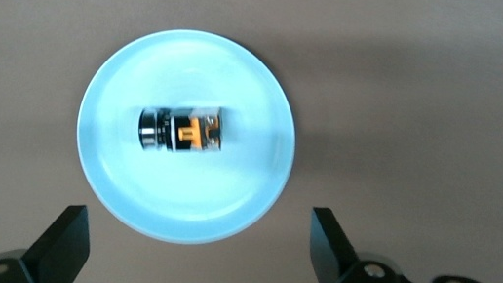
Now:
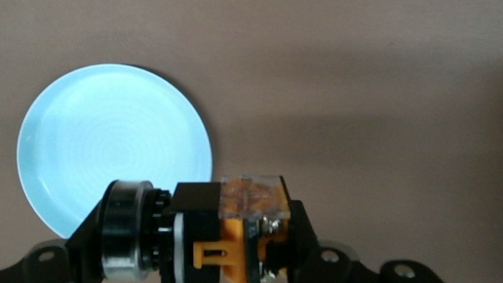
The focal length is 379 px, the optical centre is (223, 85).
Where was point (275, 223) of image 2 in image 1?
moved
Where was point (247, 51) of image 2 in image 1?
[337, 21]
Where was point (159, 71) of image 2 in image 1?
[237, 40]
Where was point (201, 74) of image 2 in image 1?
[284, 46]
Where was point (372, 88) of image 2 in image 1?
[479, 68]
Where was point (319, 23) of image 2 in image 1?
out of view
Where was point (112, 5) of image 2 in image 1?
out of view
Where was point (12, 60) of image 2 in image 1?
[72, 23]
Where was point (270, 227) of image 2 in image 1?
moved
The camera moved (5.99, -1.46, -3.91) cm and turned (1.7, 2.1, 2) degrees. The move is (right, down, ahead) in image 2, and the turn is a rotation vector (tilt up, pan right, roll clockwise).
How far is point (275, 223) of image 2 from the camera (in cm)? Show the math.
Same point in image 1: it moved, so can't triangulate
Estimated depth ≈ 12.8 cm
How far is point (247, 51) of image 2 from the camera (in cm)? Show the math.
Same point in image 1: (337, 21)
Lens distortion: small
Without the rotation = (337, 21) rotated by (-1.7, -2.1, -2) degrees = (319, 29)
Disparity in x = 319 - 247 = 72 px
Pixels from centre = 319 - 223 = 96 px
Depth = (focal length * move right - pixels from centre * move ahead) / disparity = (379 * 5.99 - 96 * (-3.91)) / 72 = (2270.21 - (-375.36)) / 72 = 2645.57 / 72 = 36.7 cm
